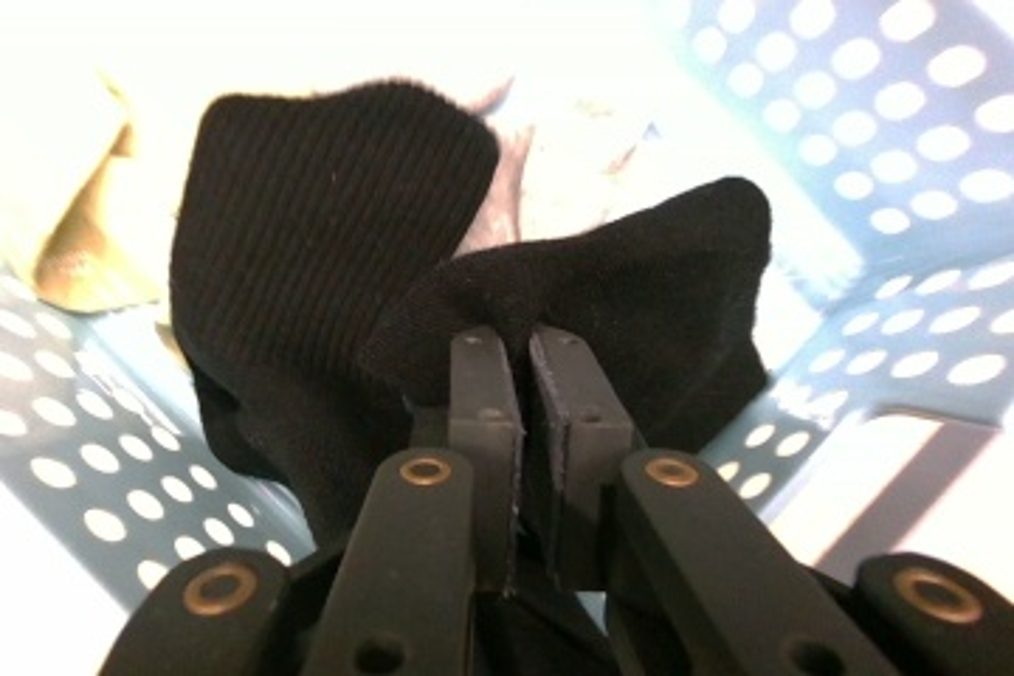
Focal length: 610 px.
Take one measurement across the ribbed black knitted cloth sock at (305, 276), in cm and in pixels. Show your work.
Actual size ≈ 11.7 cm
Endpoints: (244, 470), (367, 84)
Apparent size = √((367 - 244)² + (470 - 84)²) = 405 px
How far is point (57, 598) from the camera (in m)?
0.110
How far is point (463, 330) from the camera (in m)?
0.122
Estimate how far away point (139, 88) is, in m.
0.192
